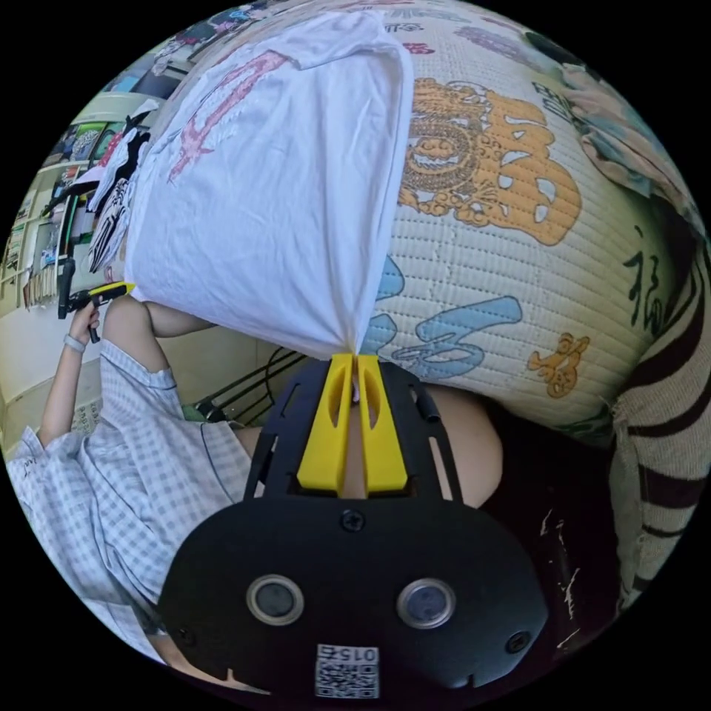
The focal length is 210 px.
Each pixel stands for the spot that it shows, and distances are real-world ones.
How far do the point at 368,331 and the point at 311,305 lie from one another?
4.4 cm

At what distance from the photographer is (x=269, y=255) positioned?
141 mm

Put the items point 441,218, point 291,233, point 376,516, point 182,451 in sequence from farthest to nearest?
point 182,451 > point 291,233 > point 441,218 > point 376,516

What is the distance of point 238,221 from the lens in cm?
13.9

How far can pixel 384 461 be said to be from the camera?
64mm

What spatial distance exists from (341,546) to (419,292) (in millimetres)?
121

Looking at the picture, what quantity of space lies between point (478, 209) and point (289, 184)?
132mm

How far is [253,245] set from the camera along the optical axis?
0.467 ft

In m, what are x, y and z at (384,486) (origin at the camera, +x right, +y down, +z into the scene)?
(0.009, 0.039, 0.058)

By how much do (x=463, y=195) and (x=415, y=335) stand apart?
9.3cm

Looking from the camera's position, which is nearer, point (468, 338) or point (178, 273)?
point (468, 338)

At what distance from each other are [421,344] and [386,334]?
0.023 m

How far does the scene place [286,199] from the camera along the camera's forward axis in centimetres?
12.3

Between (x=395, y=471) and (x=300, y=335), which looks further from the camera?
(x=300, y=335)

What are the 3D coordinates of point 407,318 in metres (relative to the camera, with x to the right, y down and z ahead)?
(0.031, -0.026, 0.123)

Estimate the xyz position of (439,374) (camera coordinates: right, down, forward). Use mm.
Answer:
(55, 8, 132)

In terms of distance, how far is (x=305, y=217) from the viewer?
0.124 meters

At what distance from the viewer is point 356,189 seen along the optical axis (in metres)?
0.109

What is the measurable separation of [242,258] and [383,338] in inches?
5.35

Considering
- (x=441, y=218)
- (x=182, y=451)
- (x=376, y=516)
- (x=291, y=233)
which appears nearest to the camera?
(x=376, y=516)

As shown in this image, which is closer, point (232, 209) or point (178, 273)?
point (232, 209)

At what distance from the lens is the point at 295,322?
0.494 ft

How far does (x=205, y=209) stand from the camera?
0.144 metres
